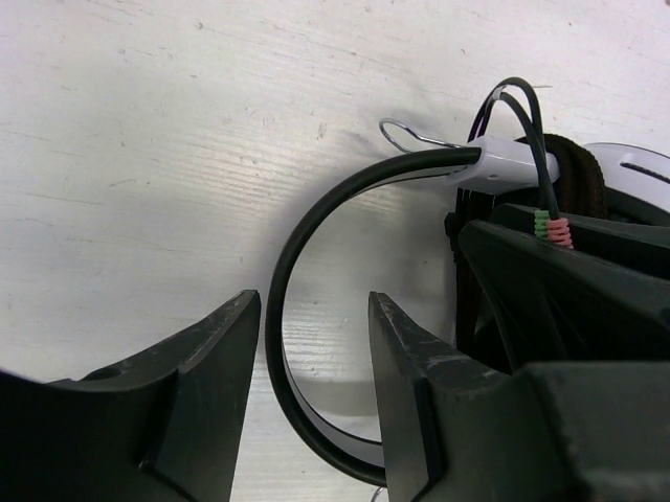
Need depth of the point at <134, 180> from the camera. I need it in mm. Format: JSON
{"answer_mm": 175}
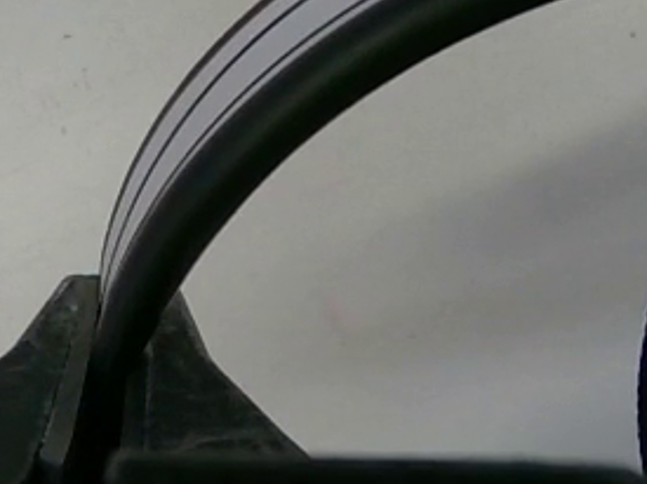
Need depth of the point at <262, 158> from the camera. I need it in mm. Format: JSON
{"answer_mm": 96}
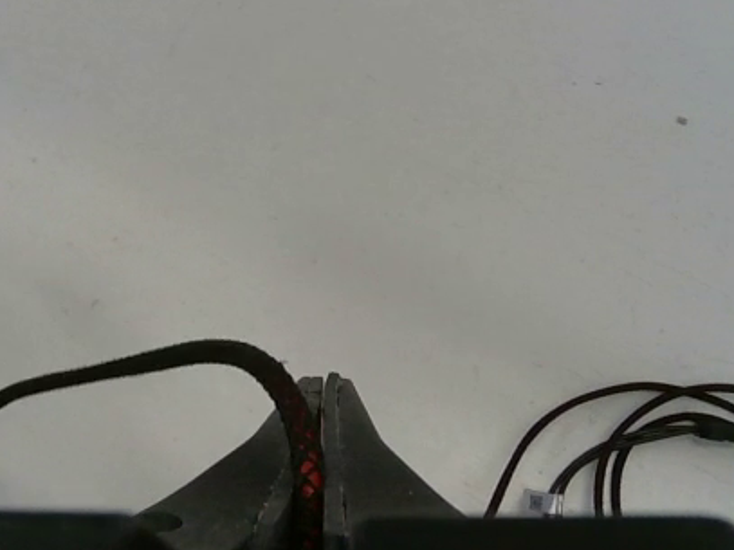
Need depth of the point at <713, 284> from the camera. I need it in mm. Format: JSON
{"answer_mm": 394}
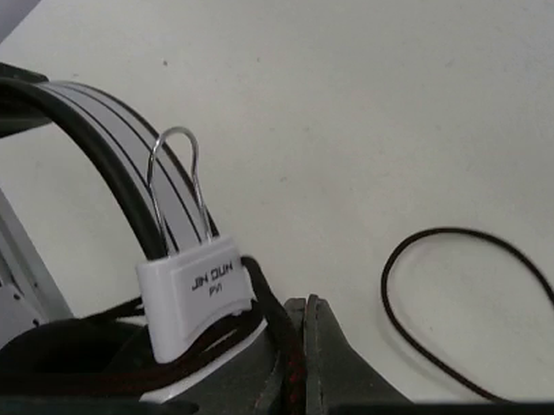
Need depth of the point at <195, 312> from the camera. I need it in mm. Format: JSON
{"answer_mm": 191}
